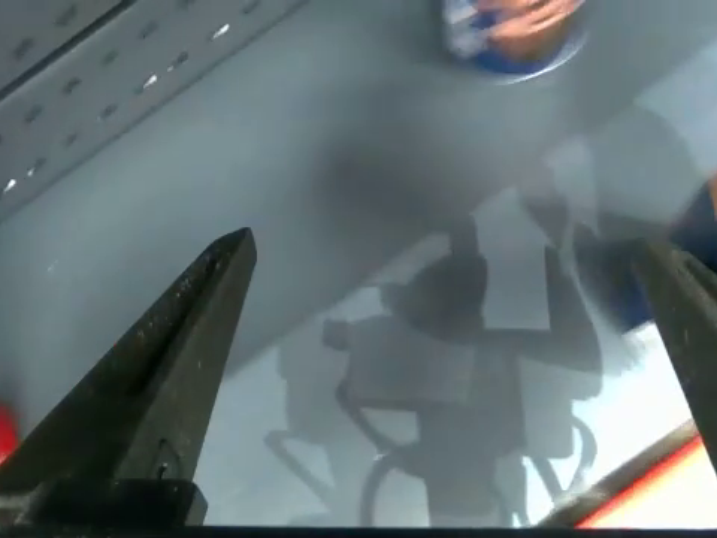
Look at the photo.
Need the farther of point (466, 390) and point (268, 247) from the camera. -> point (268, 247)
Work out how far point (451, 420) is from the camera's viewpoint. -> Around 18.7cm.
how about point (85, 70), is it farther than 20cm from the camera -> yep
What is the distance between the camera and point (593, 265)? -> The camera is 18.8cm from point (593, 265).
